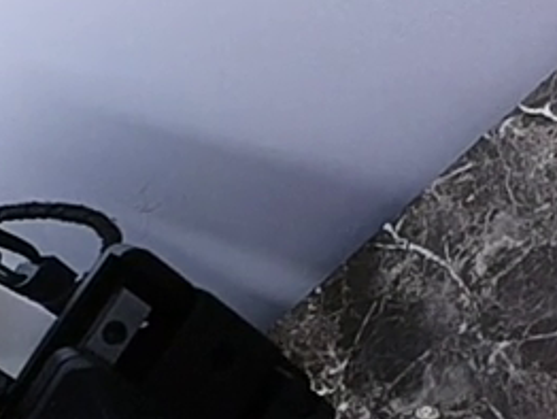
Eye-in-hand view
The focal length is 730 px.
Depth check: which is nearer the camera, point (196,277) or point (434,271)? Reply in plain English.
Answer:
Point (434,271) is closer to the camera.
which one closer to camera, point (504,275) or point (377,3)? Reply in plain English.
Answer:
Point (504,275), I think.
How much distance separates the camera from point (460,417) (cm)? Roughly is fine. Reply in plain English.
Answer:
Approximately 42 centimetres.
